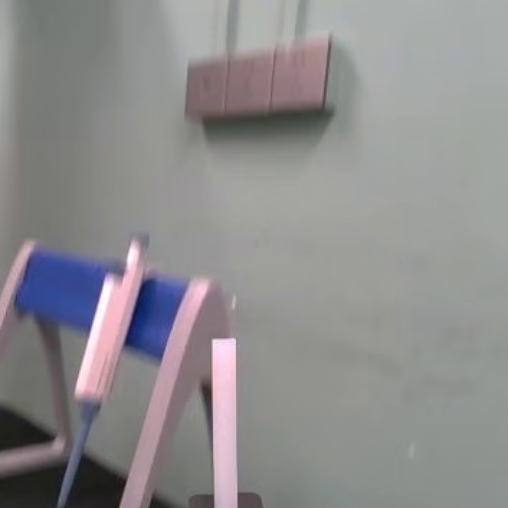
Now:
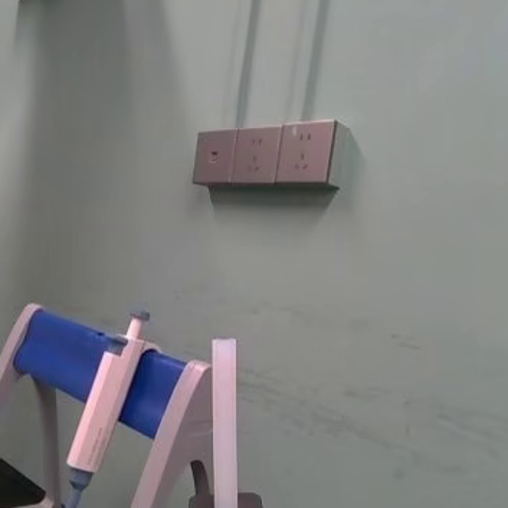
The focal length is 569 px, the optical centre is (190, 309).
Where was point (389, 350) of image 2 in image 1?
[392, 273]
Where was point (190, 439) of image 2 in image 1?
[197, 361]
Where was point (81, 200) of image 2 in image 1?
[71, 147]
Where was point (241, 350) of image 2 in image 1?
[242, 285]
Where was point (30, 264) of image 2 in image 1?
[25, 216]
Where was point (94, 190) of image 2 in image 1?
[84, 135]
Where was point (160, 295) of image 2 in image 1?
[158, 237]
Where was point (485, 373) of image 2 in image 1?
[491, 288]
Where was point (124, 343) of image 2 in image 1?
[124, 269]
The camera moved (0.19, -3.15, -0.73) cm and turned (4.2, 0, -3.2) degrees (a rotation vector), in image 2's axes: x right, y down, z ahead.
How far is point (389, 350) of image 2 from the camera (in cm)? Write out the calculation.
Match in image 1: (392, 273)
Lens distortion: small
Without the rotation = (392, 273) rotated by (-4.2, 0, 3.2) degrees = (392, 326)
Disparity in y = 326 - 350 = -24 px
Pixels from centre = 326 - 309 = 17 px
Depth = (focal length * move down - pixels from centre * move ahead) / disparity = (569 * (-3.15) - 17 * (-0.73)) / (-24) = (-1792.35 - (-12.41)) / (-24) = -1779.94 / (-24) = 74.2 cm
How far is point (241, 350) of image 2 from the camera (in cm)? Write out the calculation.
Match in image 1: (242, 285)
Lens distortion: small
Without the rotation = (242, 285) rotated by (-4.2, 0, 3.2) degrees = (242, 330)
Disparity in y = 330 - 350 = -20 px
Pixels from centre = 330 - 309 = 21 px
Depth = (focal length * move down - pixels from centre * move ahead) / disparity = (569 * (-3.15) - 21 * (-0.73)) / (-20) = (-1792.35 - (-15.33)) / (-20) = -1777.02 / (-20) = 88.9 cm
